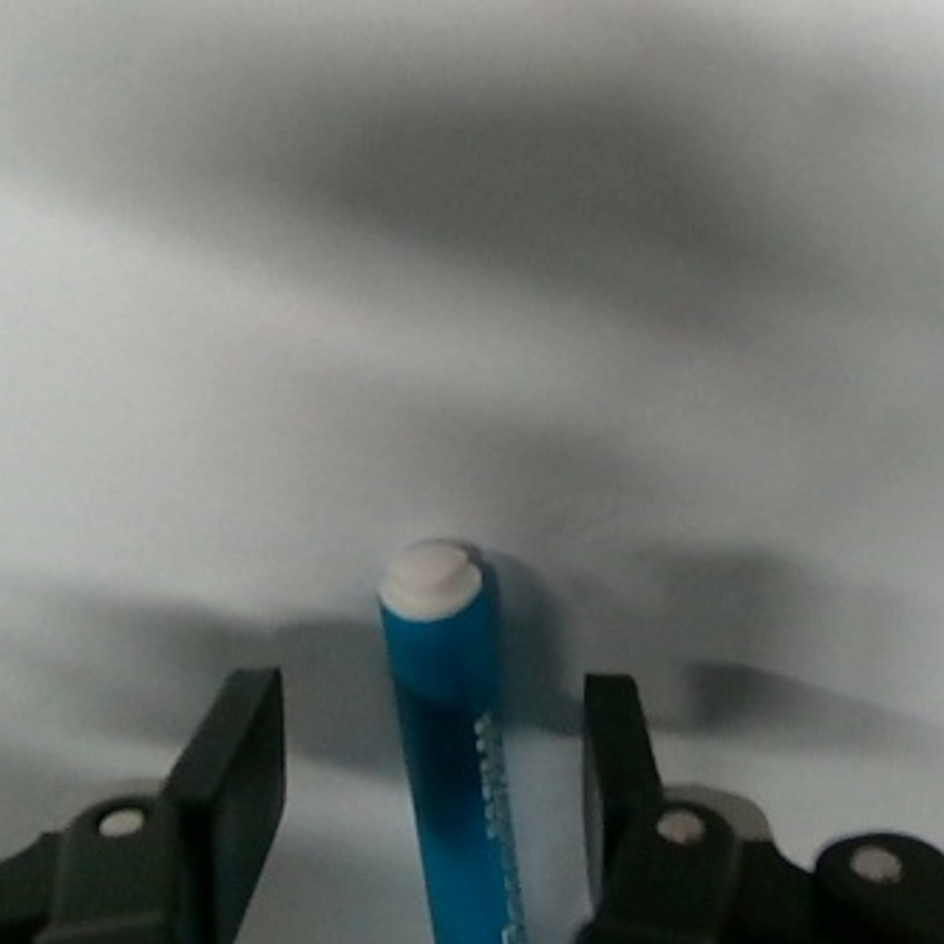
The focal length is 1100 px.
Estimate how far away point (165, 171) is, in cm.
15.3
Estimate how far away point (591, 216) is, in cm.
15.1
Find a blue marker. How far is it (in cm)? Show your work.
Position in the image: (446, 746)
Endpoints: (409, 783), (505, 774)
Size in pixels = √((505 − 409)² + (783 − 774)²) = 96 px
Actual size ≈ 1.4 cm
Depth = focal length × actual size ÷ size in pixels = 1100 × 1.4 ÷ 96 = 16.0 cm
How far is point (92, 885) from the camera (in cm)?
10.3
